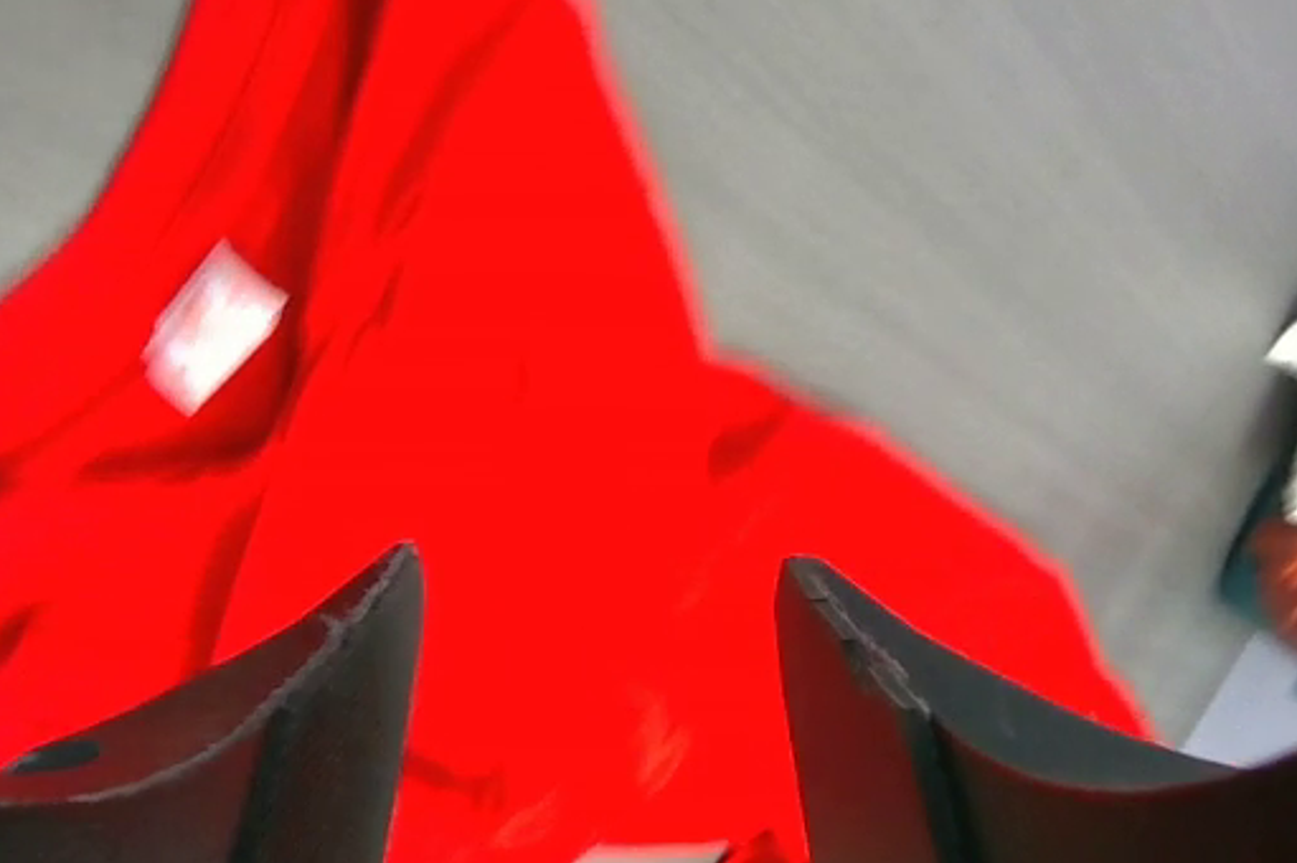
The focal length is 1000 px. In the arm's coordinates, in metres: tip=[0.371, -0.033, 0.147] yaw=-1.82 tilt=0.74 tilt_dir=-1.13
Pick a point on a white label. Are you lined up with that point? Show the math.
White label: at (224, 310)
Where the gripper would land if lowered vertically: (315, 339)
Gap right in the image ~ -0.019 m
Gap up in the image ~ 0.010 m
Image right, in the arm's axes = (cos(yaw), sin(yaw)) = (cos(-1.82), sin(-1.82)) = (-0.247, -0.969)
Image up, in the arm's axes = (-sin(yaw), cos(yaw)) = (0.969, -0.247)
Move = gap right * image right + gap up * image up = -0.019 * (-0.247, -0.969) + 0.010 * (0.969, -0.247) = (0.014, 0.016) m
Goal = tip + move = (0.371, -0.033) + (0.014, 0.016) = (0.385, -0.017) m
Length of the move = sqrt(0.014**2 + 0.016**2) = 0.021 m
Lined up (within 0.02 m)? 0.021 >= 0.02, so no
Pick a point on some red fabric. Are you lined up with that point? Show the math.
Red fabric: at (488, 384)
Where the gripper would land if lowered vertically: (315, 339)
Gap right in the image ~ 0.048 m
Gap up in the image ~ -0.024 m
Image right, in the arm's axes = (cos(yaw), sin(yaw)) = (cos(-1.82), sin(-1.82)) = (-0.247, -0.969)
Image up, in the arm's axes = (-sin(yaw), cos(yaw)) = (0.969, -0.247)
Move = gap right * image right + gap up * image up = 0.048 * (-0.247, -0.969) + (-0.024) * (0.969, -0.247) = (-0.035, -0.041) m
Goal = tip + move = (0.371, -0.033) + (-0.035, -0.041) = (0.336, -0.074) m
Length of the move = sqrt((-0.035)**2 + (-0.041)**2) = 0.054 m
Lined up (within 0.02 m)? 0.054 >= 0.02, so no
